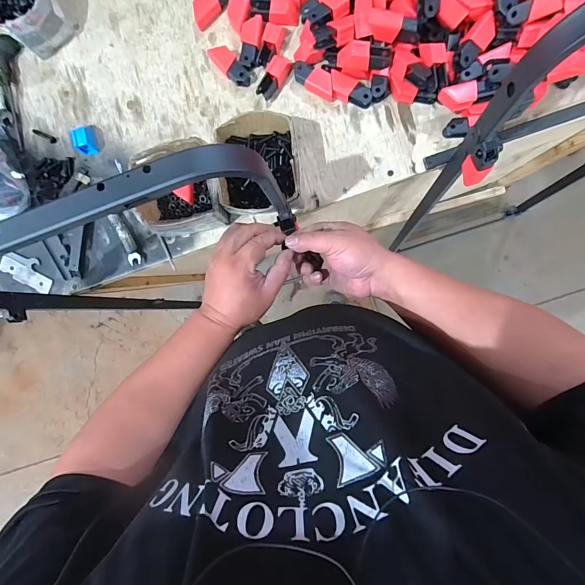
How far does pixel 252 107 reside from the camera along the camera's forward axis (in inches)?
25.45

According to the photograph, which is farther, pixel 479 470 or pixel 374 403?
pixel 374 403

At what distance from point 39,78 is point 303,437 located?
34.25 inches

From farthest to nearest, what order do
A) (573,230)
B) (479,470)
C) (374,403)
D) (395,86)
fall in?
(573,230)
(395,86)
(374,403)
(479,470)

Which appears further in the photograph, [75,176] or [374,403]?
[75,176]

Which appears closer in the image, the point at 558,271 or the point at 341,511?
the point at 341,511

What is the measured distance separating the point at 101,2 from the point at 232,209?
523 mm

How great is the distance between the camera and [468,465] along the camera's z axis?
200mm

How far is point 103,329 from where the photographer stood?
1.546m

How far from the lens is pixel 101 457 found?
1.038 ft

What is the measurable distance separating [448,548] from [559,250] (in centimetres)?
197.8

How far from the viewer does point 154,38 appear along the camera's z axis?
66.3 cm

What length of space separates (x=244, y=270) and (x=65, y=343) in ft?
5.041

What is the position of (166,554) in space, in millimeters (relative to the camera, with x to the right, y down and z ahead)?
(-69, 144, 186)

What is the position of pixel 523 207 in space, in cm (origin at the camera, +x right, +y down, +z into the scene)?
(89.7, -33.2, 131.6)

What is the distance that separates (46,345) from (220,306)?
1.551 metres

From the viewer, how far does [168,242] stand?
0.670 metres

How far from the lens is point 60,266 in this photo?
27.11 inches

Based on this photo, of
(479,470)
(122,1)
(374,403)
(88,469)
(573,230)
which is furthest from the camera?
(573,230)

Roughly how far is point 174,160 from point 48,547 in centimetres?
33.7

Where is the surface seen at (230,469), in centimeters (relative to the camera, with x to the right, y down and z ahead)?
(-4.2, 12.0, 22.9)

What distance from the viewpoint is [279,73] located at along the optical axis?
616 millimetres

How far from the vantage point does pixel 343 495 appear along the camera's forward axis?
0.697ft
